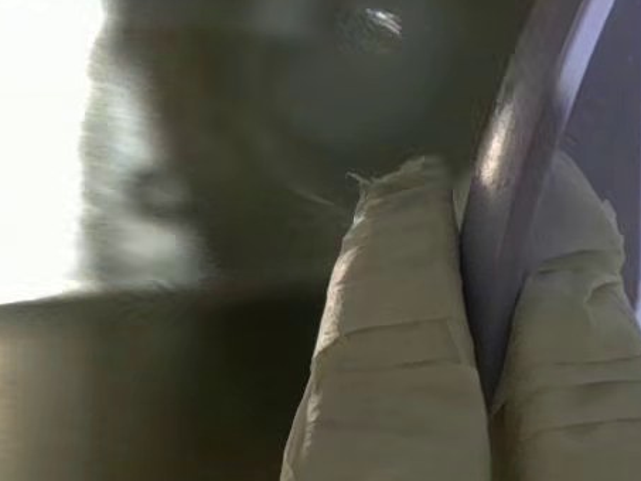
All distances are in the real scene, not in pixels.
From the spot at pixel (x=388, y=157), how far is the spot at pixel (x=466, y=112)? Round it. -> 4 centimeters
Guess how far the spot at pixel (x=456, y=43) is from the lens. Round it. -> 37 centimeters
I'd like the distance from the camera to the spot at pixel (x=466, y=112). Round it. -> 38 centimeters
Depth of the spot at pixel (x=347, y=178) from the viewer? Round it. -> 38 centimeters
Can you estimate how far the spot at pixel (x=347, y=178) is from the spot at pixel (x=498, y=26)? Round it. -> 9 centimeters
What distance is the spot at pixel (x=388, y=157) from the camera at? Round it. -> 38 centimeters
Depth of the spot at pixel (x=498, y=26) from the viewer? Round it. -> 37 centimeters
